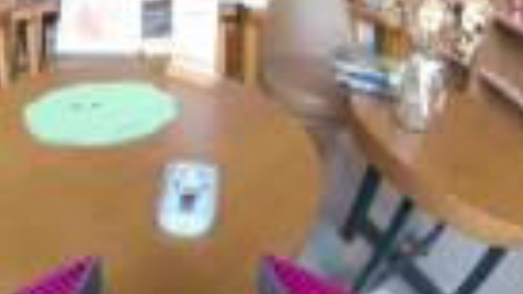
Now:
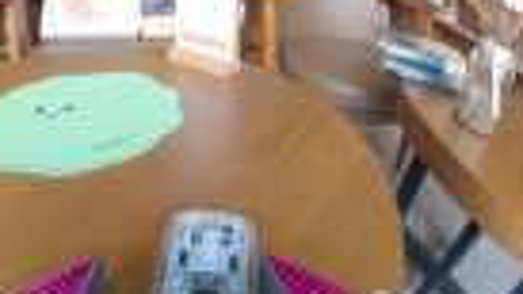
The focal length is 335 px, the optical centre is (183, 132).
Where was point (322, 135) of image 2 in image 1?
[274, 126]
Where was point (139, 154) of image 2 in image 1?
[148, 134]
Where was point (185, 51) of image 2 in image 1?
[179, 68]
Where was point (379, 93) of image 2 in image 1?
[342, 103]
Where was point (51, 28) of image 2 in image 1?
[65, 45]
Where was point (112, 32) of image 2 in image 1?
[118, 50]
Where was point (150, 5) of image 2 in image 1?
[150, 28]
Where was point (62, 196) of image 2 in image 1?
[99, 157]
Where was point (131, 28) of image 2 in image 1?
[134, 47]
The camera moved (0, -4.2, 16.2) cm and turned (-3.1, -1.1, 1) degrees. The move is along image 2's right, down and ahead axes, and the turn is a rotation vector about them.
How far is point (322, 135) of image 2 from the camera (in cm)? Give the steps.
Same point in image 1: (274, 126)
Lens distortion: too large to triangulate
Depth ≈ 33.7 cm
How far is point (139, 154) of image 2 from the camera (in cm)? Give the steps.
Same point in image 1: (148, 134)
Lens distortion: small
Corrected for the turn = (148, 134) rotated by (3.1, 1.1, -1) degrees = (154, 116)
Parallax in y = 116 − 154 = -38 px
Pixels from centre = 116 − 132 = -16 px
Depth = (focal length × move down − pixels from centre × move ahead) / parallax = (335 × (-4.2) − (-16) × 16.2) / (-38) = (-1407 − (-259.2)) / (-38) = -1147.8 / (-38) = 30.2 cm
